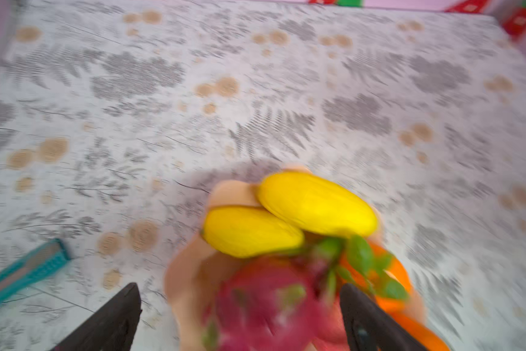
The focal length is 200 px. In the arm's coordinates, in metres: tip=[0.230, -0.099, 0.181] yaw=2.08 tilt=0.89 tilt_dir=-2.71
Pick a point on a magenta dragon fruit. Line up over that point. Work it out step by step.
Magenta dragon fruit: pixel (261, 301)
Where the gripper would land: (230, 285)
Gap right in the picture ≈ 0.024 m
Gap up in the picture ≈ -0.011 m
Picture right, in the arm's axes = (cos(yaw), sin(yaw)) = (cos(2.08), sin(2.08)) = (-0.487, 0.873)
Picture up, in the arm's axes = (-sin(yaw), cos(yaw)) = (-0.873, -0.487)
Move = gap right × picture right + gap up × picture up = 0.024 × (-0.487, 0.873) + (-0.011) × (-0.873, -0.487) = (-0.002, 0.026) m
New position = tip + move = (0.230, -0.099) + (-0.002, 0.026) = (0.228, -0.073) m
Length of the move = √((-0.002)² + 0.026²) = 0.026 m
Lined up before the move (within 0.02 m)? 0.026 ≥ 0.02, so no
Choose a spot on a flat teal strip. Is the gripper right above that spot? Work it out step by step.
Flat teal strip: pixel (11, 279)
Where the gripper would land: (230, 285)
Gap right in the picture ≈ -0.233 m
Gap up in the picture ≈ 0.006 m
Picture right, in the arm's axes = (cos(yaw), sin(yaw)) = (cos(2.08), sin(2.08)) = (-0.487, 0.873)
Picture up, in the arm's axes = (-sin(yaw), cos(yaw)) = (-0.873, -0.487)
Move = gap right × picture right + gap up × picture up = -0.233 × (-0.487, 0.873) + 0.006 × (-0.873, -0.487) = (0.108, -0.206) m
New position = tip + move = (0.230, -0.099) + (0.108, -0.206) = (0.338, -0.305) m
Length of the move = √(0.108² + (-0.206)²) = 0.233 m
Lined up (within 0.02 m)? 0.233 ≥ 0.02, so no
